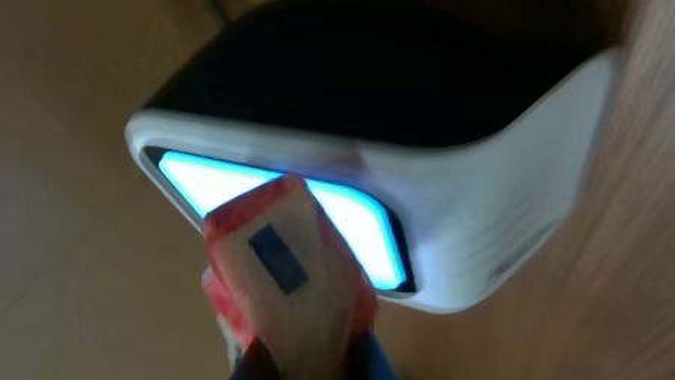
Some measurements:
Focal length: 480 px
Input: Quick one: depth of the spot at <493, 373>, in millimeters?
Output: approximately 502 mm
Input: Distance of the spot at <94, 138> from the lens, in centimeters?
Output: approximately 19.5 cm
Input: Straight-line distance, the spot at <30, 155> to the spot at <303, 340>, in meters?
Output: approximately 0.149 m
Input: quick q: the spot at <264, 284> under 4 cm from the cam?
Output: no
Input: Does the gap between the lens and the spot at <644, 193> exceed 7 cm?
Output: yes
